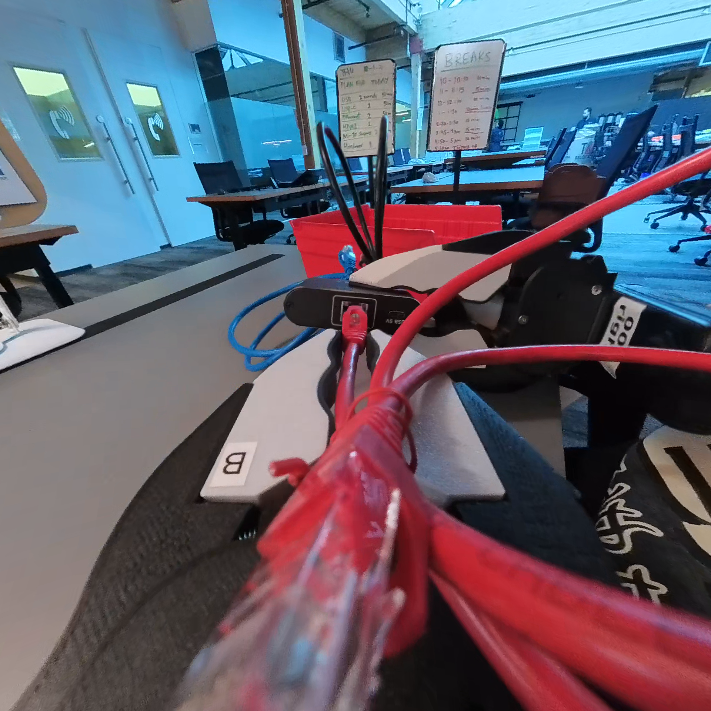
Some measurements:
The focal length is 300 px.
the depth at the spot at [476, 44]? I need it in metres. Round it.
1.08 m
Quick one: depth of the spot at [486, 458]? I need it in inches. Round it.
3 in
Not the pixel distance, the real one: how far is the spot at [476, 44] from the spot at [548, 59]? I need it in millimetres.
6143 mm
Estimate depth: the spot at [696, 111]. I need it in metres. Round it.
3.92 m
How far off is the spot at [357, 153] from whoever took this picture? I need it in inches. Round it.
54 in
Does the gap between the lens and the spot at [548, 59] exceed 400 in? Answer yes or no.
No
